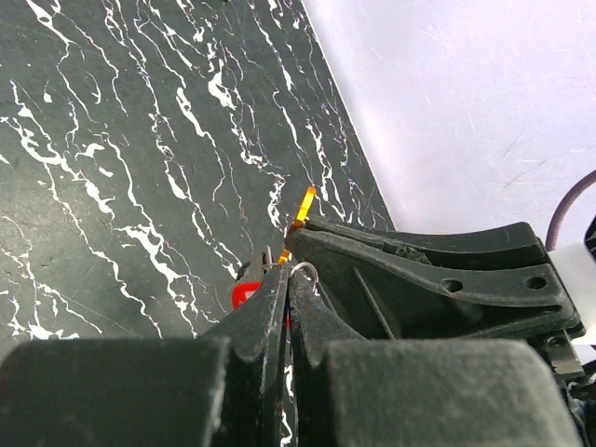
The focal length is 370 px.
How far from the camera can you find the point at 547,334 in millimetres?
152

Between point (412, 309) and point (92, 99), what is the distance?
296 mm

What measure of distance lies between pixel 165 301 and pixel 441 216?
47.9 cm

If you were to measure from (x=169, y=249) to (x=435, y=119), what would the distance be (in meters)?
0.44

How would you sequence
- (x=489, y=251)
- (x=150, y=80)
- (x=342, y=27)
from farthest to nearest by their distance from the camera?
1. (x=342, y=27)
2. (x=150, y=80)
3. (x=489, y=251)

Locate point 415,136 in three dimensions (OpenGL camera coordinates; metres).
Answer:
(0.199, 0.143, -0.582)

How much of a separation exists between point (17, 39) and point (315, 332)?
328 mm

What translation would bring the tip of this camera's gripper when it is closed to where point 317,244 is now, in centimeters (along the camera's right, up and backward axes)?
(1.4, 1.0, -3.1)

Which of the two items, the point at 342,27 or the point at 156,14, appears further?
the point at 342,27

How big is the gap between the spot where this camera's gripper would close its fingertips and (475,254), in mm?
96

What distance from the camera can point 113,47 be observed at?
1.059 feet

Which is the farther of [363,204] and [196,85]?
[363,204]

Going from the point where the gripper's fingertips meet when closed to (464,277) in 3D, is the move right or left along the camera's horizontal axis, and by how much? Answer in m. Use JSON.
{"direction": "right", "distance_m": 0.081}

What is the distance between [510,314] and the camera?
0.16 m

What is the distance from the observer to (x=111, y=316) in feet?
0.94

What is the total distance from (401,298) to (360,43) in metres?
0.51

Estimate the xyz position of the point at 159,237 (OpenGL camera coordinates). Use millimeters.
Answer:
(-118, -11, -326)

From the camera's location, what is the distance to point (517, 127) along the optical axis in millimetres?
500

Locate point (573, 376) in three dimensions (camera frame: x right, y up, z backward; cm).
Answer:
(11.3, -6.0, -14.4)

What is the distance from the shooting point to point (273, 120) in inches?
18.01

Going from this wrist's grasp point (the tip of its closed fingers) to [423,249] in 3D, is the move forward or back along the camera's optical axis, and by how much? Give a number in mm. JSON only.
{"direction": "forward", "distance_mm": 35}

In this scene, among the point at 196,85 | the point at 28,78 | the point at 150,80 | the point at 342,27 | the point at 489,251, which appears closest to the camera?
the point at 489,251

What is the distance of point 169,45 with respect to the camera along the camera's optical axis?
1.199 feet

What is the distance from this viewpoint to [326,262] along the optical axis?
0.18 m

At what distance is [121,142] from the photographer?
0.31 meters

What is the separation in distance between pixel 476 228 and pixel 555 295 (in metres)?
0.49

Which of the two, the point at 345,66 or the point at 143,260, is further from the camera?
the point at 345,66
